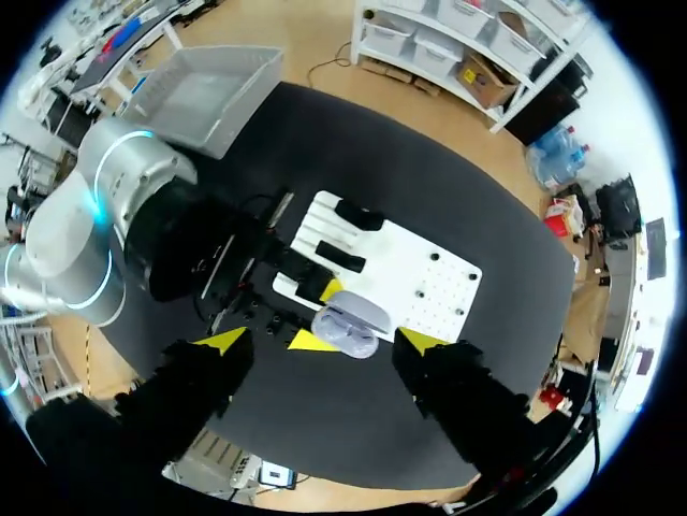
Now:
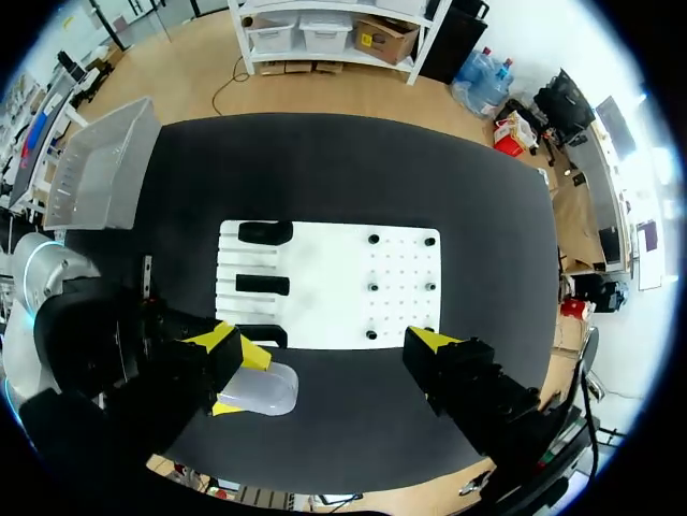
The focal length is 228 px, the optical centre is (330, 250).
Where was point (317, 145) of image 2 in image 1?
[416, 163]
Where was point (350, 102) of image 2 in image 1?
[434, 127]
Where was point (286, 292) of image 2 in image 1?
[358, 270]
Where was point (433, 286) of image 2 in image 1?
[461, 312]
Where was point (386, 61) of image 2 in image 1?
[480, 103]
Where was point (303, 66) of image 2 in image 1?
[403, 75]
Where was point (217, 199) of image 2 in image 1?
[319, 169]
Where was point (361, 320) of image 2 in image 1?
[400, 317]
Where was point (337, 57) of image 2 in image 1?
[437, 80]
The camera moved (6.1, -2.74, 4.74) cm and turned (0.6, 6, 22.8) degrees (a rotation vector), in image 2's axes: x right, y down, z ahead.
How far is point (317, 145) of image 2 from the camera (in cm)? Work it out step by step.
Match in image 1: (416, 163)
Lens distortion: too large to triangulate
Depth by eye ≈ 30.6 cm
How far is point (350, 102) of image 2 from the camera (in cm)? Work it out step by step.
Match in image 1: (434, 127)
Lens distortion: too large to triangulate
Depth by eye ≈ 117.6 cm
